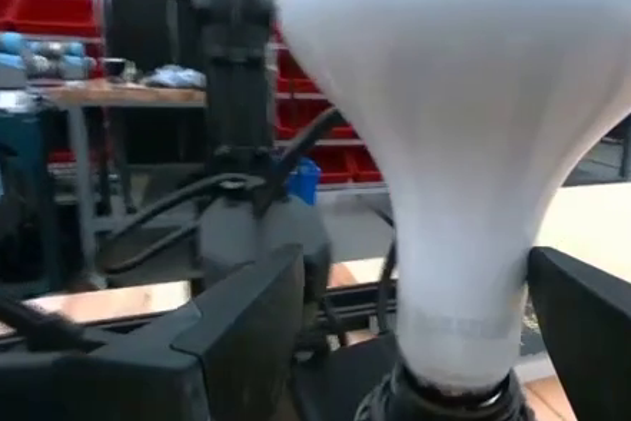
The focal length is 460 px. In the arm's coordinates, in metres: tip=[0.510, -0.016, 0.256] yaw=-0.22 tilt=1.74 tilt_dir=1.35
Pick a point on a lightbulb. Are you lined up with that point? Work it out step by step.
Lightbulb: at (484, 33)
Spot straight below the gripper: (419, 258)
Offset right in the picture ~ 0.008 m
Offset up in the picture ~ -0.023 m, ignoring height (the point only appears above the landing spot because of the viewpoint)
Picture right, in the arm's axes = (cos(yaw), sin(yaw)) = (cos(-0.22), sin(-0.22)) = (0.976, -0.218)
Picture up, in the arm's axes = (-sin(yaw), cos(yaw)) = (0.218, 0.976)
Move = offset right * picture right + offset up * picture up = 0.008 * (0.976, -0.218) + (-0.023) * (0.218, 0.976) = (0.003, -0.024) m
New position = tip + move = (0.510, -0.016) + (0.003, -0.024) = (0.513, -0.040) m
Length of the move = sqrt(0.003**2 + (-0.024)**2) = 0.024 m
Lined up (within 0.02 m)? 0.024 >= 0.02, so no
